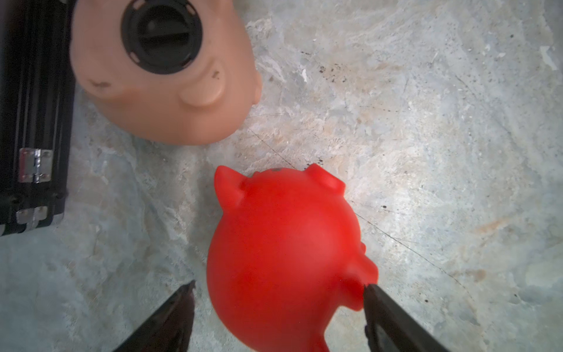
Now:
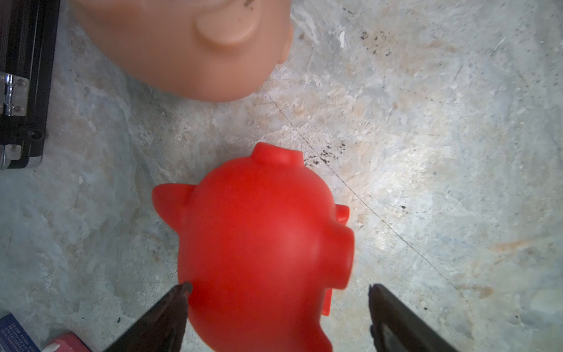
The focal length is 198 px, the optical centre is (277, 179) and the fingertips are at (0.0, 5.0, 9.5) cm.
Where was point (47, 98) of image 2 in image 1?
[66, 163]
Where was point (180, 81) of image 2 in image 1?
[175, 133]
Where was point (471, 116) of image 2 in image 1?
[426, 118]
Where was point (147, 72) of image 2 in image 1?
[149, 132]
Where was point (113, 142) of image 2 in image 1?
[123, 190]
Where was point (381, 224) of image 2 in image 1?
[367, 226]
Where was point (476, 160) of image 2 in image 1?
[439, 154]
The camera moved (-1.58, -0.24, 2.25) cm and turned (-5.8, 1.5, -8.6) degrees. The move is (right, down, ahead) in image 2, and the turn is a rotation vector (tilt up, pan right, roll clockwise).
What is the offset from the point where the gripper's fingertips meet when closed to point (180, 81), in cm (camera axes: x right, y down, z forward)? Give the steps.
Match in image 1: (175, 133)
Lens distortion: small, but non-square pixels can throw off triangulation
Depth ≈ 11.2 cm
Right of the camera ≈ -5.5 cm
Down from the camera ≈ -5.2 cm
From the fingertips = (right, down, depth) − fingertips = (-5.5, -5.2, 11.2) − (0.0, 5.0, 9.5) = (-5.5, -10.2, 1.7) cm
Between the fingers? no
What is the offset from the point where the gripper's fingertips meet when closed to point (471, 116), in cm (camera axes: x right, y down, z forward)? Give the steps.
Match in image 1: (426, 118)
Lens distortion: small
Without the rotation = (426, 118) rotated by (5.8, -1.5, 8.6) degrees = (431, 120)
Parallax in x = 431 − 471 = -40 px
Pixels from centre = 431 − 277 = 154 px
Depth = (focal length × move right − pixels from centre × move ahead) / parallax = (198 × (-1.58) − 154 × 2.25) / (-40) = (-312.84 − 346.5) / (-40) = -659.34 / (-40) = 16.5 cm
Right of the camera ≈ 16.3 cm
Down from the camera ≈ -5.0 cm
From the fingertips = (right, down, depth) − fingertips = (16.3, -5.0, 16.5) − (0.0, 5.0, 9.5) = (16.3, -10.0, 7.0) cm
Between the fingers? no
